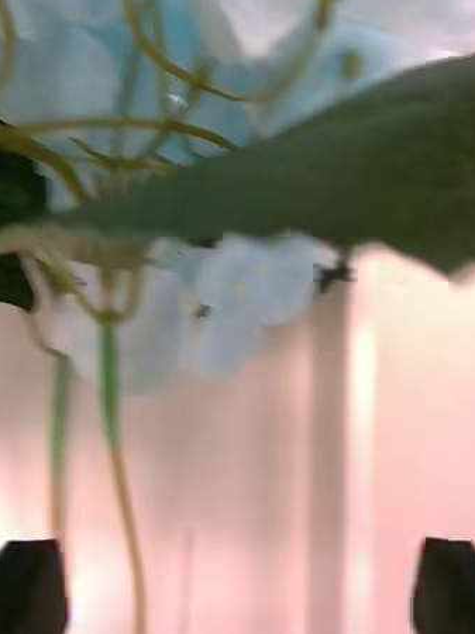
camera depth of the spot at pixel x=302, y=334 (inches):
10
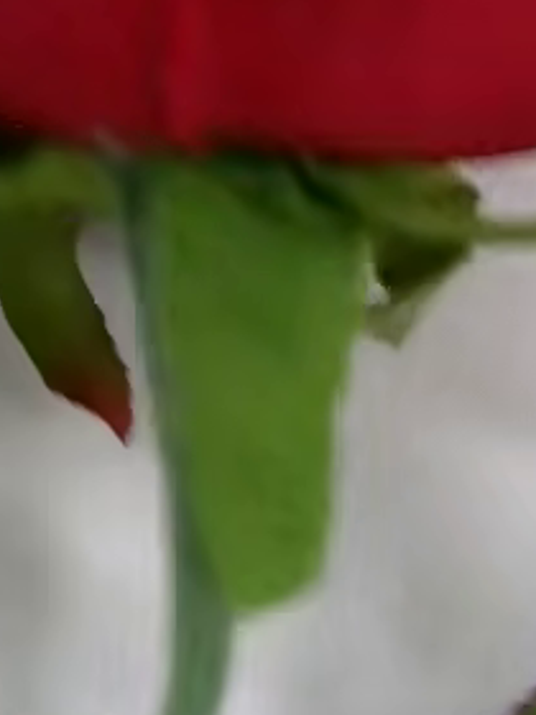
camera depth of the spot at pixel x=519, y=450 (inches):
4
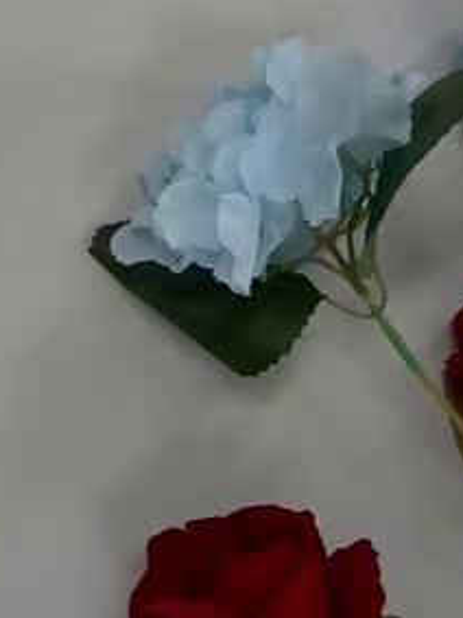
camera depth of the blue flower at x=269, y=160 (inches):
12
